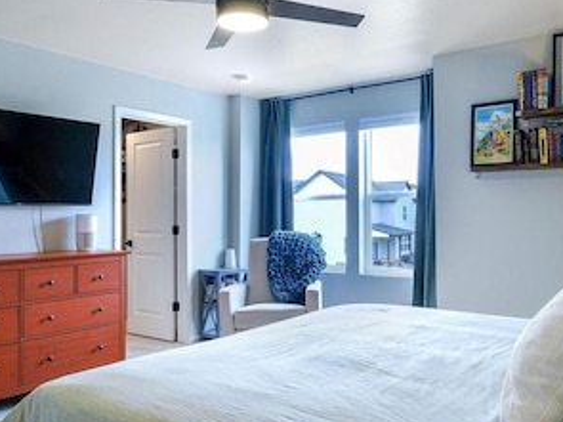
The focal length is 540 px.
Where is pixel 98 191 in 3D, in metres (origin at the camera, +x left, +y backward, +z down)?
(1.49, -4.45, -0.14)

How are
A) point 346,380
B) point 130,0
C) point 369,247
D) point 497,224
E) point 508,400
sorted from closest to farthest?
point 508,400 < point 346,380 < point 130,0 < point 497,224 < point 369,247

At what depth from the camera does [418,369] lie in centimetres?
166

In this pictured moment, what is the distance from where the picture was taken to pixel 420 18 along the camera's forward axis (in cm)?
344

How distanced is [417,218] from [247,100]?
86.7 inches

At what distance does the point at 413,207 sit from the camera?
4.89 metres

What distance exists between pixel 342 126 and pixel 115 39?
2.31 meters

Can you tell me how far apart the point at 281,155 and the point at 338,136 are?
638 mm

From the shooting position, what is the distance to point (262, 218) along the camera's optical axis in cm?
568

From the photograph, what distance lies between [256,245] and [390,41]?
2.06 metres

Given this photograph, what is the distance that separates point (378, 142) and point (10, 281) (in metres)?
3.37

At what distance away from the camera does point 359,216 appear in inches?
203

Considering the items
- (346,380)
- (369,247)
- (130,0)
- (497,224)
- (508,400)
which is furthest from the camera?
(369,247)

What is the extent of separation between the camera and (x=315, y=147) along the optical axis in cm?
555

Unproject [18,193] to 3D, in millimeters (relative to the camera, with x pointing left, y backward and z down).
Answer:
(1850, -3850, -110)

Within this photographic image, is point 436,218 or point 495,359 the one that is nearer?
point 495,359

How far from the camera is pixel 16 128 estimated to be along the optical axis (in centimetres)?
381

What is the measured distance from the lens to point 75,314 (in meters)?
3.67

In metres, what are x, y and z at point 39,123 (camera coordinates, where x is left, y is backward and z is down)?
(1.72, -3.92, -0.62)

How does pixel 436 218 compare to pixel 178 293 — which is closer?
pixel 436 218

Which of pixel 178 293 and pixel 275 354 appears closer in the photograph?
pixel 275 354

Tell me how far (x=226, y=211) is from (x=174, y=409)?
4380 millimetres

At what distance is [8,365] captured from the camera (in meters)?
3.31
